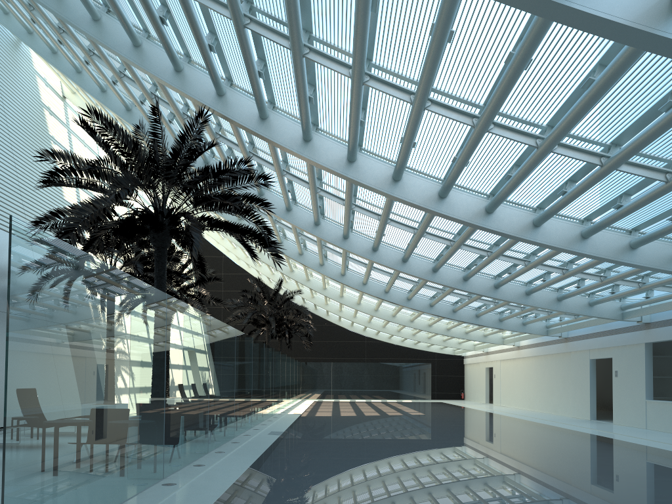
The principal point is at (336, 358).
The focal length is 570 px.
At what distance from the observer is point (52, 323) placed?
4908mm

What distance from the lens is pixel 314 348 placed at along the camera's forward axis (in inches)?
1652

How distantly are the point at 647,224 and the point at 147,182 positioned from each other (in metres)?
9.48

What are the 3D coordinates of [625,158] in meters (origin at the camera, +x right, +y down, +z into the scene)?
(3.89, -2.69, 7.69)

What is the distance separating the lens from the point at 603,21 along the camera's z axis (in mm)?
5003

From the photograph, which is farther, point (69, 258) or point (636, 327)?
point (636, 327)

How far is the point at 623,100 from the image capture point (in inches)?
279

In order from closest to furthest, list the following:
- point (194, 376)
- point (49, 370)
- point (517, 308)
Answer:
point (49, 370)
point (194, 376)
point (517, 308)

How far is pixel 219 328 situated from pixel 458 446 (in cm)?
585

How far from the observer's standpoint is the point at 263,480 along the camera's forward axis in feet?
27.5

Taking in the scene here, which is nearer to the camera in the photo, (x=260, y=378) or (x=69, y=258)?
(x=69, y=258)

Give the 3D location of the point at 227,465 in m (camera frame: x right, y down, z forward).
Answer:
(-1.83, 1.80, 9.63)

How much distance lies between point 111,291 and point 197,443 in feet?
14.7

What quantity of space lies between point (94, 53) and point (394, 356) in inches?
1196

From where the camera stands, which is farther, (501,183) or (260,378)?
(260,378)

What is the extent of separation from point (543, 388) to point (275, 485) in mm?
20840

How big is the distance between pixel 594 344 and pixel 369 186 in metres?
13.3

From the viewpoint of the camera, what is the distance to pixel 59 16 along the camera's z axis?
11.3 meters

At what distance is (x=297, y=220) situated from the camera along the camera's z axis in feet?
56.6

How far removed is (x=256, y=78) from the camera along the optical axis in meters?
9.68

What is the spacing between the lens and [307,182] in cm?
1427

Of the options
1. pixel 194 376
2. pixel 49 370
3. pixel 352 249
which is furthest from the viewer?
pixel 352 249

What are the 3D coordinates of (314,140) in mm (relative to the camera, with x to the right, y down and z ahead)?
(-429, -4259, 11160)
